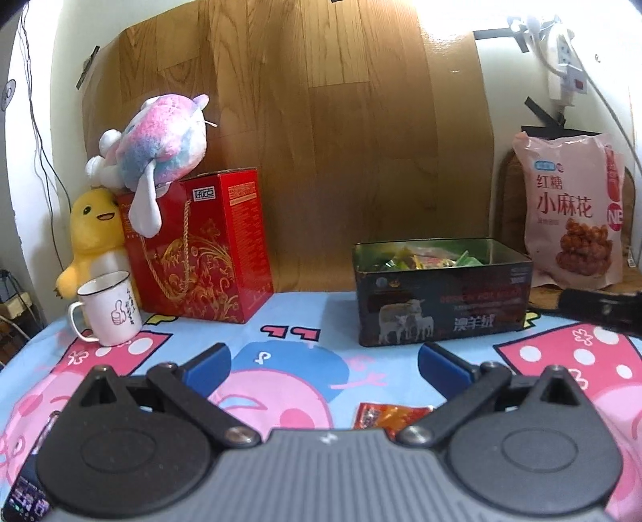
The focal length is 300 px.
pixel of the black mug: no black mug in this image
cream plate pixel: not in frame
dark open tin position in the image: [441, 309]
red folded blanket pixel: not in this picture
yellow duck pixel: [92, 233]
